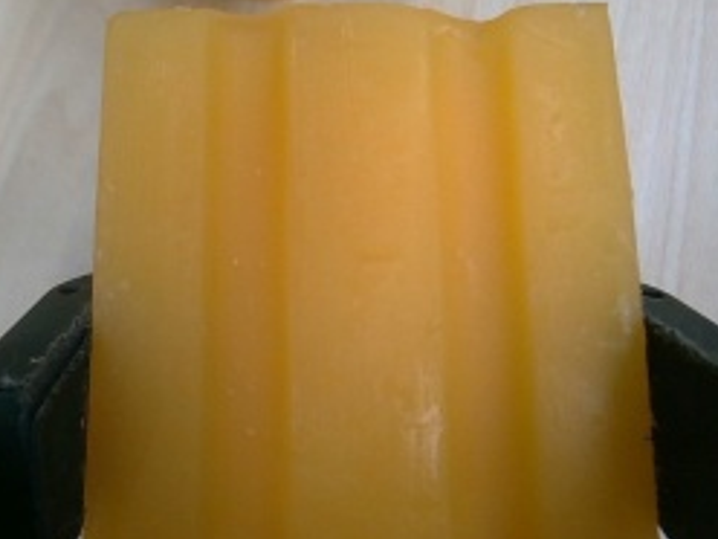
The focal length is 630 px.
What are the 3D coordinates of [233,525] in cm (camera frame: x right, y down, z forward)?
(-1.4, 2.9, 7.0)

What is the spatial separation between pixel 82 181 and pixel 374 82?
0.12m

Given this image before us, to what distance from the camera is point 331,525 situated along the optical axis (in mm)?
71

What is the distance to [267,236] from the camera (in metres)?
0.07

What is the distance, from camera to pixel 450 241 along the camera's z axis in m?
0.08

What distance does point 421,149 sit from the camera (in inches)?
3.04

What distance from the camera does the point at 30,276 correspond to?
0.16m

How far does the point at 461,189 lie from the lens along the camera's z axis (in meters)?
0.08

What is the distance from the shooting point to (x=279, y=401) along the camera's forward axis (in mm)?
72

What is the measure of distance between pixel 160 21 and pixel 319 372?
4.9 centimetres

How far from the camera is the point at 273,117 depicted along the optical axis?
0.08m

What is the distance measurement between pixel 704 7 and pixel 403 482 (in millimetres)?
176

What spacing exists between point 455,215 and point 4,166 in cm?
14.6

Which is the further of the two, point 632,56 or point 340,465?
point 632,56

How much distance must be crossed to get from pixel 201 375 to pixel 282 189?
24 millimetres

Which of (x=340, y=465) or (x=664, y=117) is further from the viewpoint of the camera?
(x=664, y=117)

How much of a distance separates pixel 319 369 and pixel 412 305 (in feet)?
0.04

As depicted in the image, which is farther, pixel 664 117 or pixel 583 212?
pixel 664 117

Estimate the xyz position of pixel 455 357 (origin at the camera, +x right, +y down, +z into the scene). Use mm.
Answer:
(11, 10, 75)

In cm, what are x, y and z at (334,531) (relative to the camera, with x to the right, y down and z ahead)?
(-0.3, 2.9, 7.0)

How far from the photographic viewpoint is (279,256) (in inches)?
2.94
